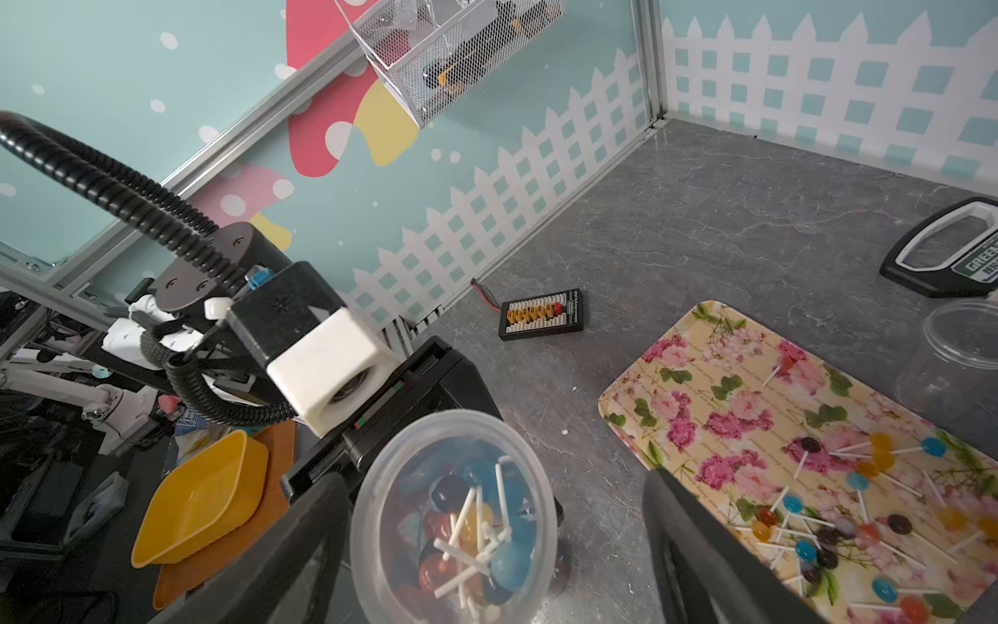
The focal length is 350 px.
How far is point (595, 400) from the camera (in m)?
0.494
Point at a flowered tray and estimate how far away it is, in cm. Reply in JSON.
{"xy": [694, 410], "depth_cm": 42.0}
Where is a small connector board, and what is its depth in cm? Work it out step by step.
Position in the image: (546, 315)
Opposite edges: (500, 320), (581, 309)
Size in the image = sqrt((581 - 500)^2 + (320 - 309)^2) = 82 px
Physical size: about 15.3 cm
Distance = focal length * physical size / size in the image = 350 * 15.3 / 82 = 65.3 cm
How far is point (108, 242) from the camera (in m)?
0.517
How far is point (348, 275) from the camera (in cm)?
70.2
